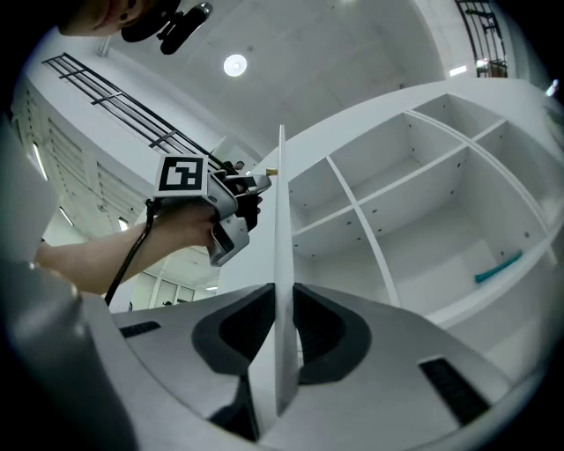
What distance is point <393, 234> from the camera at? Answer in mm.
The camera is 415 mm from point <393, 234>.
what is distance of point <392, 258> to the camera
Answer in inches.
That's 15.1 in.
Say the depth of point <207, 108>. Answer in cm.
Looks like 251.6 cm.
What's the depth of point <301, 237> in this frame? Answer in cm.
43.1 cm or so.
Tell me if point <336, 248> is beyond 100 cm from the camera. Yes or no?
no
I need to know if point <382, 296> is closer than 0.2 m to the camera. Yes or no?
no
